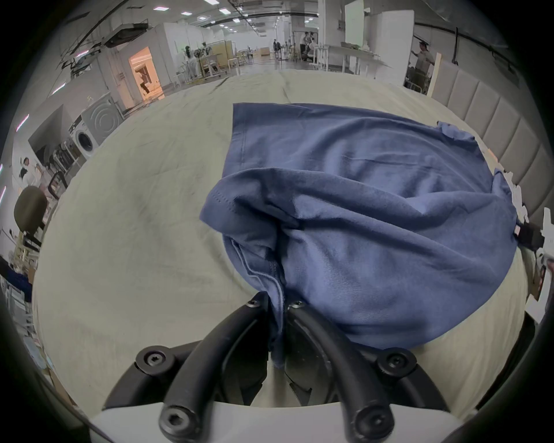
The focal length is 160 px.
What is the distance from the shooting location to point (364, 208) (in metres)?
0.117

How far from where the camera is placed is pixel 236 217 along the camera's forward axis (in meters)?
0.106

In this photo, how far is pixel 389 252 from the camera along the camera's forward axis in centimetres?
10.4

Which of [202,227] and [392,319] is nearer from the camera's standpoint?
[392,319]

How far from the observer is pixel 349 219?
112 mm

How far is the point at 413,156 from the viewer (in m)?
0.164

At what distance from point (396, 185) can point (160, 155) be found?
316 mm

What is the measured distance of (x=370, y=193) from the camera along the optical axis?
114 mm

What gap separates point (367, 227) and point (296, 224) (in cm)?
5.3

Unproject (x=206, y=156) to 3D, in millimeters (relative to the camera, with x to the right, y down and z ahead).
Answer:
(-87, -81, 178)

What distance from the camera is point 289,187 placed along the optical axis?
0.119 meters

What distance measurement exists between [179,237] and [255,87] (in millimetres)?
454

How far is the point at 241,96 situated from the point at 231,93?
0.192 ft

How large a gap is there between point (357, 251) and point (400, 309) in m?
0.056

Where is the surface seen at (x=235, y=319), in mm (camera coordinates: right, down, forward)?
(-21, 48, 70)

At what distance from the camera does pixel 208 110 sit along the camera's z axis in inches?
10.81

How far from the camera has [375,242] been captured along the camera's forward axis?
0.357 feet

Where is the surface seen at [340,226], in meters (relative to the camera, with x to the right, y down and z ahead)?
(0.046, 0.003, 0.116)

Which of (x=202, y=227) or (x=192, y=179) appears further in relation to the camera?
(x=192, y=179)

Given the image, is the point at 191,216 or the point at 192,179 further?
the point at 192,179

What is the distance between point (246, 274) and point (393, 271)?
106 mm

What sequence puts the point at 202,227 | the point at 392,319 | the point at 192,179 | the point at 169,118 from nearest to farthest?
the point at 392,319 → the point at 202,227 → the point at 192,179 → the point at 169,118

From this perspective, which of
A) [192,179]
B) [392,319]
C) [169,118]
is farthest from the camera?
[169,118]
